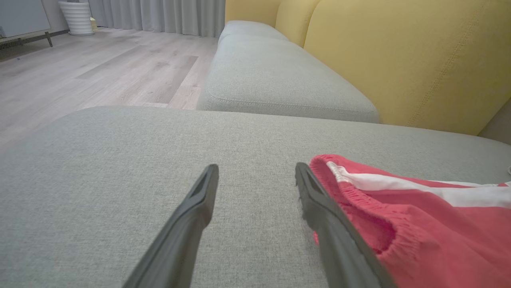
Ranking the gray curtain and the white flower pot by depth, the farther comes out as the gray curtain.
